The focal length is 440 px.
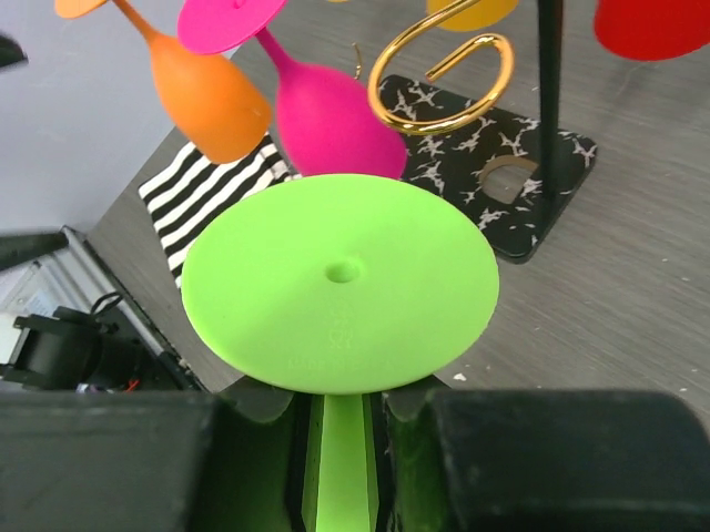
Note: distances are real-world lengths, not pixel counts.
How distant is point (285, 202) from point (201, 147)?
331 mm

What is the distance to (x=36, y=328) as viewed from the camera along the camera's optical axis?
421mm

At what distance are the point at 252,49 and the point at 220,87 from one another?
1.210ft

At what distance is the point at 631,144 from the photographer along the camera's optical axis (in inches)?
16.17

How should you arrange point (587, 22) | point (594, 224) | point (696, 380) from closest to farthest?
1. point (696, 380)
2. point (594, 224)
3. point (587, 22)

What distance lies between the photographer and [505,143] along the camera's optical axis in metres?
0.44

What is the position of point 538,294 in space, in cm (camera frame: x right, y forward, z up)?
(17.4, 39.8, -2.1)

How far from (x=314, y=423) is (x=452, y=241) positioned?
0.180 ft

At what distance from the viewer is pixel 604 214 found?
399 mm

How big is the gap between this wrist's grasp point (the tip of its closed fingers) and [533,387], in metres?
0.29

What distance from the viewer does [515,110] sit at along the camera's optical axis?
0.47 m

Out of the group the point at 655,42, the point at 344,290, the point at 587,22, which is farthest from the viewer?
the point at 587,22

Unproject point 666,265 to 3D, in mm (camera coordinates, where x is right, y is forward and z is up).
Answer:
(269, 366, 5)

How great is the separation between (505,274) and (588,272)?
0.07 m

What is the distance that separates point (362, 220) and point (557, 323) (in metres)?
0.33

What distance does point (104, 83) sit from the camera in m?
0.64

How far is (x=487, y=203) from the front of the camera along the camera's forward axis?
0.43m

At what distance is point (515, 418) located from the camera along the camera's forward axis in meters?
0.03

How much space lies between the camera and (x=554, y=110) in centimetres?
29.2

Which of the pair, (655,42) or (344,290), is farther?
(655,42)

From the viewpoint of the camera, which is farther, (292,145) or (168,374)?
(168,374)

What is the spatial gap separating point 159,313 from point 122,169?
12.17 inches

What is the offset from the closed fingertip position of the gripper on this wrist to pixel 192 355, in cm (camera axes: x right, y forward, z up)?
(-18.7, 37.6, -8.4)

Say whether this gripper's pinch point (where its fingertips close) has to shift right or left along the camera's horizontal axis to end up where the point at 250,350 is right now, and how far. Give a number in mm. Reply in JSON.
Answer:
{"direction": "left", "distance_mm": 17}

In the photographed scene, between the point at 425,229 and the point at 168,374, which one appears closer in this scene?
the point at 425,229

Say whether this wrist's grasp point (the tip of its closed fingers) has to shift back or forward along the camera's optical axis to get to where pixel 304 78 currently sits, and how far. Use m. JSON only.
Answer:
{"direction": "forward", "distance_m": 0.121}

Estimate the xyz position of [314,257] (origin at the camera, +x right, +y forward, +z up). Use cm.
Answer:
(-0.8, 10.7, 0.3)
